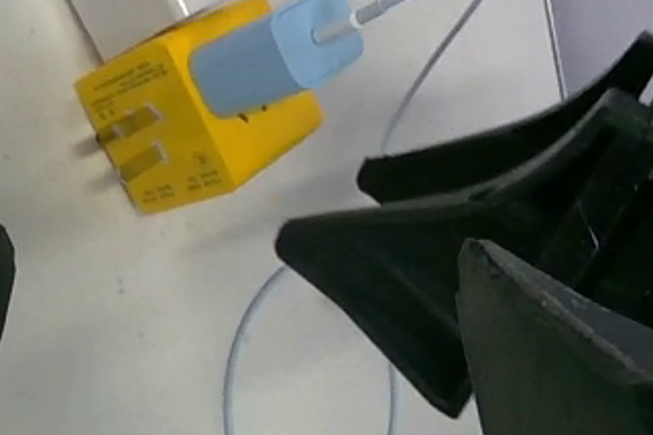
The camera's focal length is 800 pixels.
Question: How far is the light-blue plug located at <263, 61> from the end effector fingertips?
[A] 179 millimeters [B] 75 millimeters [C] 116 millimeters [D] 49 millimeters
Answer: C

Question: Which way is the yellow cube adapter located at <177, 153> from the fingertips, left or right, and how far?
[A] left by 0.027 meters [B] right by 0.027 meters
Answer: A

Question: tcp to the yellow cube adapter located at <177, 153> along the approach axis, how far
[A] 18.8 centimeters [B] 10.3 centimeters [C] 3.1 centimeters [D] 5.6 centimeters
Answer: B

